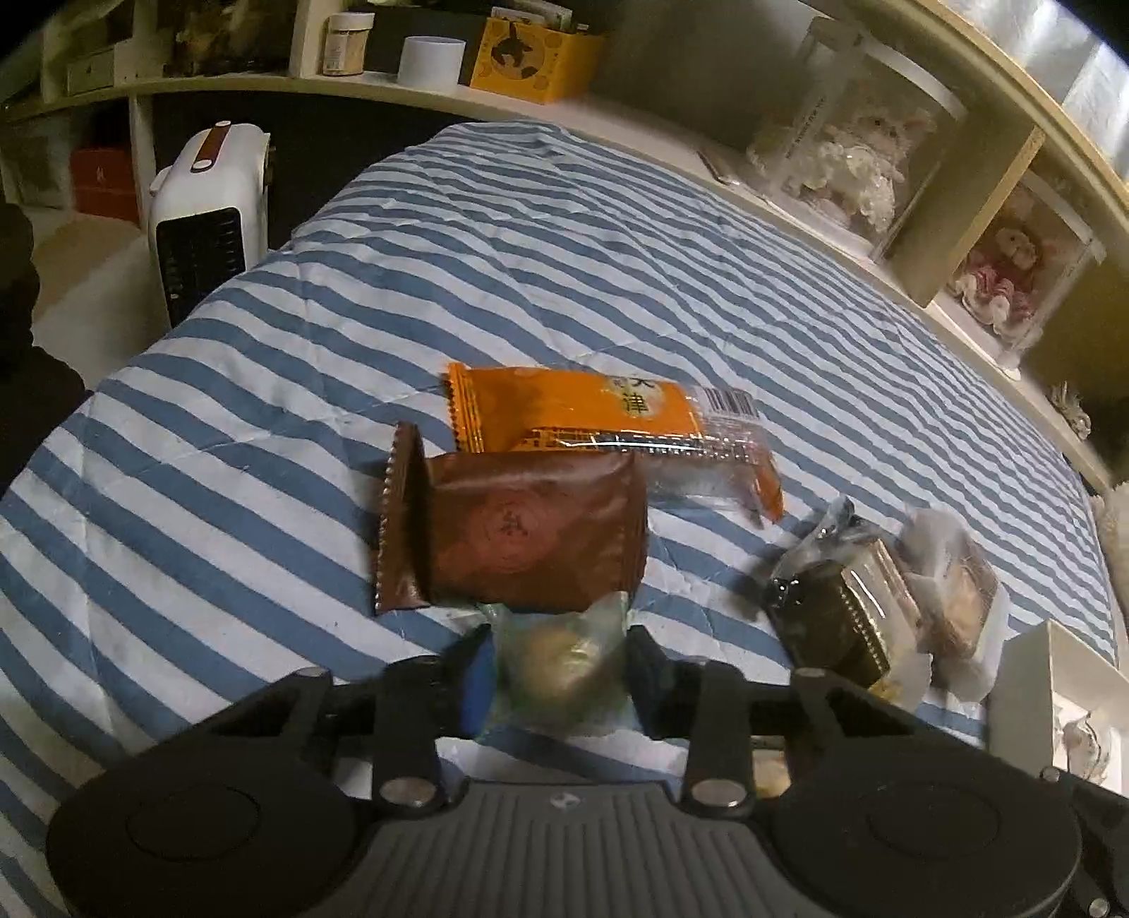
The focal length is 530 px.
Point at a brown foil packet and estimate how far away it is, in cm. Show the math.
Pixel: (523, 530)
Edges: (382, 518), (646, 518)
Size in pixels = 646 − 382 = 264 px
Physical size ≈ 8.3 cm
Depth = focal length × physical size / size in pixels = 530 × 8.3 / 264 = 16.7 cm
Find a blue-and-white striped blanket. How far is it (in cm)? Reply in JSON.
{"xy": [185, 537], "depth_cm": 12.6}
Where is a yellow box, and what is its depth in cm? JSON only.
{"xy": [542, 65], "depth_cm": 38.0}
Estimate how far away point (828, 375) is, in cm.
28.6
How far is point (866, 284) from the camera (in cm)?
38.6
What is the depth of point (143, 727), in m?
0.098
